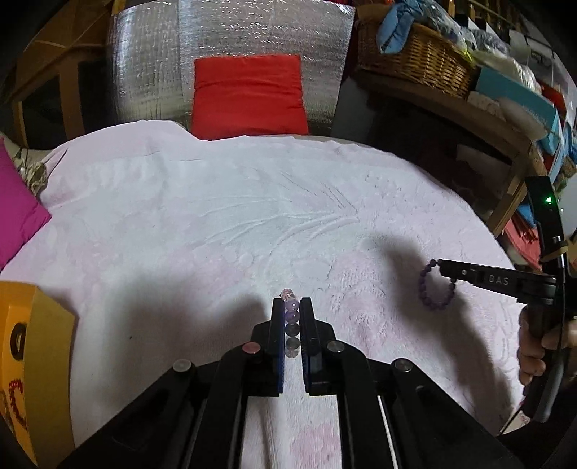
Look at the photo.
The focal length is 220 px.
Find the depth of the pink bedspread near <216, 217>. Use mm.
272 mm
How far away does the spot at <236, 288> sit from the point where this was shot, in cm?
20.3 cm
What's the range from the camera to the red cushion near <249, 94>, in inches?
23.9 in
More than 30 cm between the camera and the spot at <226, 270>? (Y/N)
N
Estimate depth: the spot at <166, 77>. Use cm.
58.1 cm
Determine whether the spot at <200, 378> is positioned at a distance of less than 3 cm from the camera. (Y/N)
N
